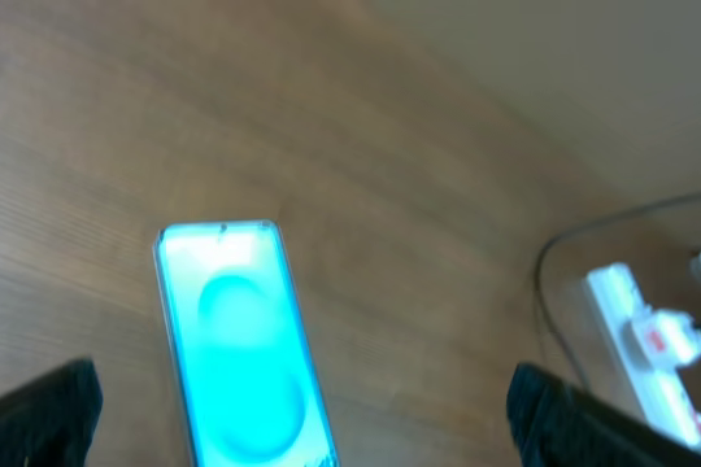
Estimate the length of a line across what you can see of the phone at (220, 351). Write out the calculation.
Real size ≈ 6.9 cm
Opposite edges: (175, 361), (304, 335)
Size in the image = √((304 − 175)² + (361 − 335)²) = 132 px
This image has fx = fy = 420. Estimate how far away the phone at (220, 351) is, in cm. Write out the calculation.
Distance from the camera = focal length × real size / size in the image = 420 × 6.9 / 132 = 22.0 cm
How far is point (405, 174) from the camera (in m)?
0.357
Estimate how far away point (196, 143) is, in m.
0.259
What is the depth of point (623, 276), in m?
0.444
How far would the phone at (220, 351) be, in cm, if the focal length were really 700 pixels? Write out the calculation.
Distance from the camera = focal length × real size / size in the image = 700 × 6.9 / 132 = 36.6 cm
